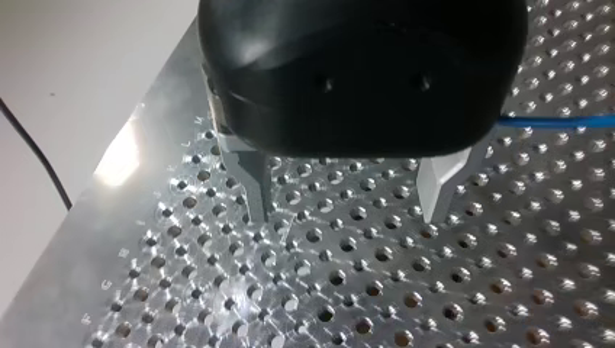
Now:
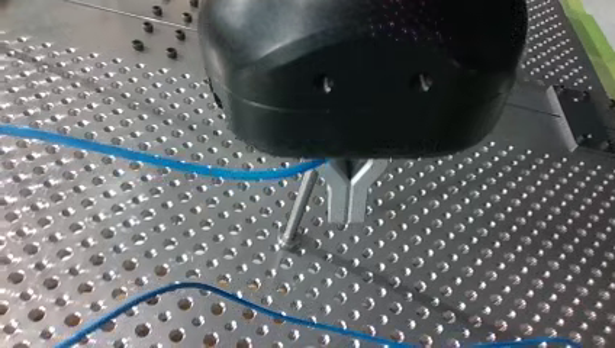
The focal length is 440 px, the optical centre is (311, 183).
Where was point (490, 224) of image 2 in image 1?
out of view
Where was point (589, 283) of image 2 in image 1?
out of view
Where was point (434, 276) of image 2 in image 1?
out of view
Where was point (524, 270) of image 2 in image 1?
out of view
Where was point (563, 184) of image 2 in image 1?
out of view
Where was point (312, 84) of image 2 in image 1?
on the gripper
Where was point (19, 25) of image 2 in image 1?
out of view
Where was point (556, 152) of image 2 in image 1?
out of view
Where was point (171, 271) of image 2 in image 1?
out of view
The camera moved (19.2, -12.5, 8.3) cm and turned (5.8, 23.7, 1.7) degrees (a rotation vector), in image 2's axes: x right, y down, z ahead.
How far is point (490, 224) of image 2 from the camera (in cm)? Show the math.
In image 1: out of view, so can't triangulate
Depth by eye ≈ 37.9 cm
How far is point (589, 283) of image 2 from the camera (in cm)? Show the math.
In image 1: out of view, so can't triangulate
Depth by eye ≈ 36.4 cm
